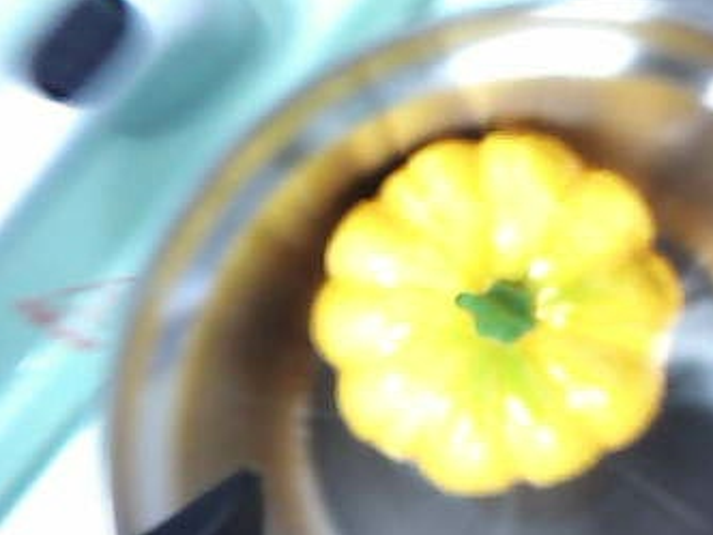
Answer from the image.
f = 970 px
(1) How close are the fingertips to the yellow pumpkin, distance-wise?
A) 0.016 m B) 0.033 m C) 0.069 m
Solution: C)
